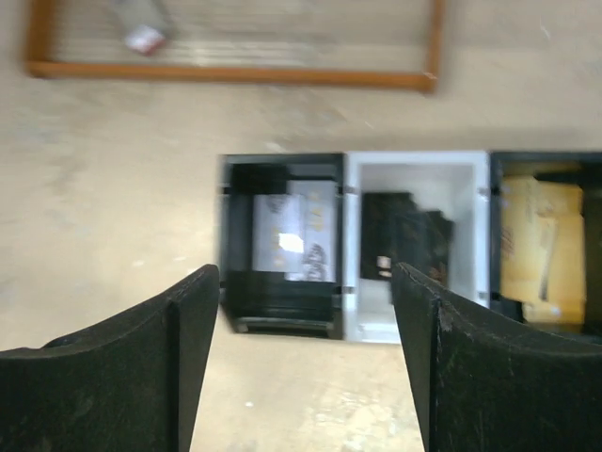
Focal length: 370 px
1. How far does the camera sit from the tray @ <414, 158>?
Approximately 33 cm.
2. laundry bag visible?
no
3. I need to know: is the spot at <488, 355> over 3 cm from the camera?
yes
